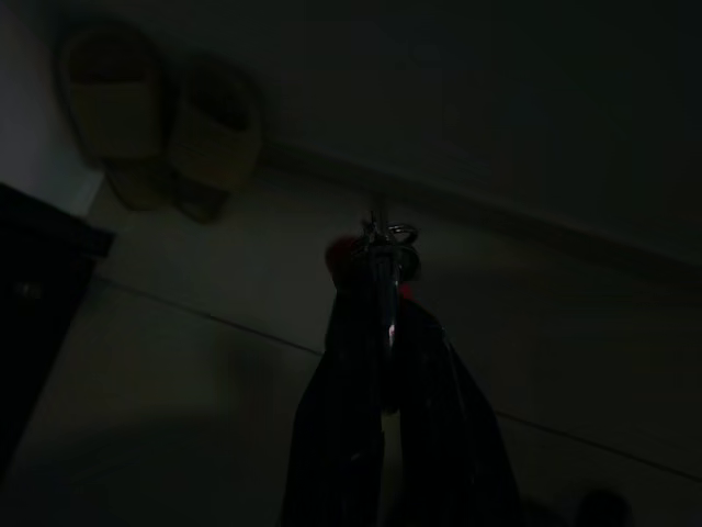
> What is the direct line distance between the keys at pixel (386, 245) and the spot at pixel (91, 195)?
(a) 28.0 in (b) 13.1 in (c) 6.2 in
a
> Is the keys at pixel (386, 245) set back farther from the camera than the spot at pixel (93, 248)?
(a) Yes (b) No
b
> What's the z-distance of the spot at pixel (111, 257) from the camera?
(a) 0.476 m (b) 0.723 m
b
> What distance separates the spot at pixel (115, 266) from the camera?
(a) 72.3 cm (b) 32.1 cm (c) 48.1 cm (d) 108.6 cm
a
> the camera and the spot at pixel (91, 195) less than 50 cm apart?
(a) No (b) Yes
a
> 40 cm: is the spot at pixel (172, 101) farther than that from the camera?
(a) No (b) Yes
b
